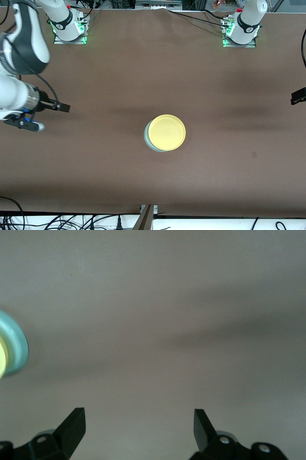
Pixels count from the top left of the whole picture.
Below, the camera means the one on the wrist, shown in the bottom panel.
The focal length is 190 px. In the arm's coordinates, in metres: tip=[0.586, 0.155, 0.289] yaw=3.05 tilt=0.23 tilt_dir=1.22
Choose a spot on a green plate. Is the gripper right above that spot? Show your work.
Green plate: pixel (14, 348)
Where the gripper would land: (155, 329)
Gap right in the picture ≈ -0.338 m
Gap up in the picture ≈ -0.039 m
Picture right, in the arm's axes = (cos(yaw), sin(yaw)) = (cos(3.05), sin(3.05)) = (-0.996, 0.091)
Picture up, in the arm's axes = (-sin(yaw), cos(yaw)) = (-0.091, -0.996)
Move = gap right × picture right + gap up × picture up = -0.338 × (-0.996, 0.091) + (-0.039) × (-0.091, -0.996) = (0.340, 0.008) m
Target = tip + move = (0.586, 0.155) + (0.340, 0.008) = (0.926, 0.163) m
Length of the move = √(0.340² + 0.008²) = 0.340 m
Lined up (within 0.02 m)? 0.340 ≥ 0.02, so no
